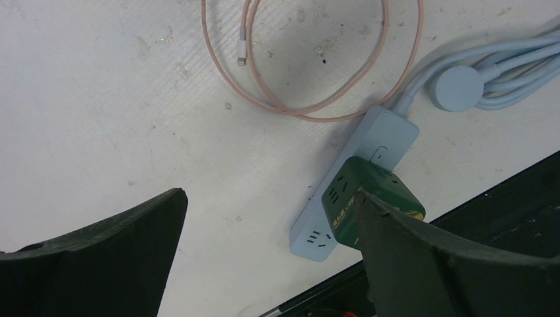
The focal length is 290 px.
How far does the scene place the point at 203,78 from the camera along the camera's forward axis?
25.6 cm

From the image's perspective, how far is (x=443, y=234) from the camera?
88mm

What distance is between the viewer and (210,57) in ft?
0.817

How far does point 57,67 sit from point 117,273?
252 millimetres

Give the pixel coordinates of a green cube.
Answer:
(360, 191)

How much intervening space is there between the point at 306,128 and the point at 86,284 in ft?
0.740

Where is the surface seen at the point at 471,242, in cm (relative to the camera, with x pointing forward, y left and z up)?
(8.1, -5.5, -2.3)

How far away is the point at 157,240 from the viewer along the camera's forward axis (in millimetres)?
115

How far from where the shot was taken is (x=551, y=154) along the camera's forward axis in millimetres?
285

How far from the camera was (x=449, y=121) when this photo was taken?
0.272m

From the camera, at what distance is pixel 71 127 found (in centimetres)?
27.6

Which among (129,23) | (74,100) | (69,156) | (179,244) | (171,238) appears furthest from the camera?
(179,244)

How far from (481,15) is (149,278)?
0.986 ft

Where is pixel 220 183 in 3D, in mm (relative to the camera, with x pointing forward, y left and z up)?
(302, 61, -23)

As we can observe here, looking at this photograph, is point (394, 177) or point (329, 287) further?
point (329, 287)

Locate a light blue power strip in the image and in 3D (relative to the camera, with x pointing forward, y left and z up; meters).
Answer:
(380,142), at (0.250, -0.089, 0.017)

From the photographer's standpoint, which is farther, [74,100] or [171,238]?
[74,100]

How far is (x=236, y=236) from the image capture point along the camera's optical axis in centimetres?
33.1

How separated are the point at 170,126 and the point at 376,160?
0.196 m
